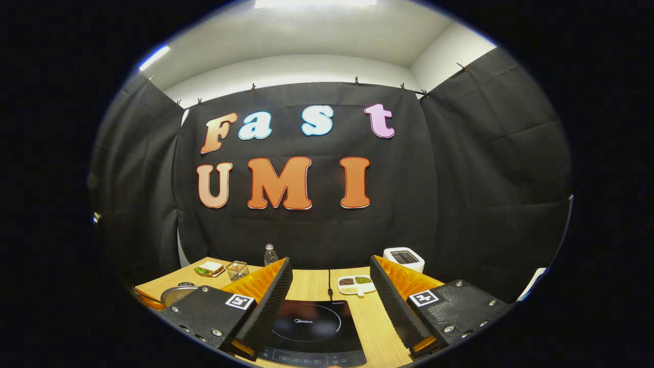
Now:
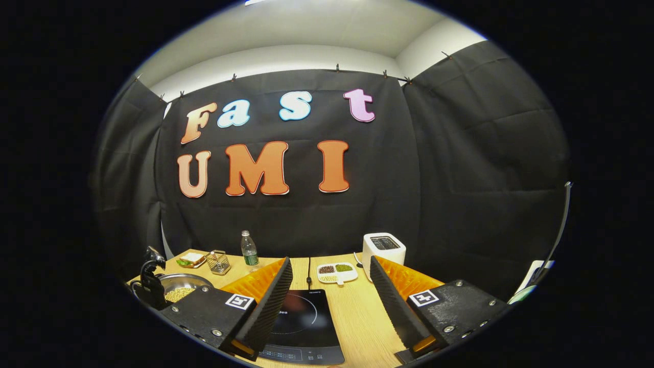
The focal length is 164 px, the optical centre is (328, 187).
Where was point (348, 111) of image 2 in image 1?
[369, 127]
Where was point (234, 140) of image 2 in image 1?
[256, 153]
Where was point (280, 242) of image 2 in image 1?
[300, 254]
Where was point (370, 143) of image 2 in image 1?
[390, 159]
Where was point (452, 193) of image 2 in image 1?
[468, 208]
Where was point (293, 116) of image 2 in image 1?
[315, 131]
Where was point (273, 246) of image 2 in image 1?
[293, 258]
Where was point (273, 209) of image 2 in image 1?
[294, 222]
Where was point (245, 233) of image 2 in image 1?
[269, 246]
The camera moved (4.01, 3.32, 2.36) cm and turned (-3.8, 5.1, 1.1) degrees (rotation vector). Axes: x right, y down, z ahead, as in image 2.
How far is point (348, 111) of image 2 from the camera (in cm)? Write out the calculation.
In image 1: (369, 127)
Lens distortion: too large to triangulate
Estimated depth ≈ 84.9 cm
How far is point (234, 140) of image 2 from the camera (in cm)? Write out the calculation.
In image 1: (256, 153)
Lens distortion: too large to triangulate
Estimated depth ≈ 76.6 cm
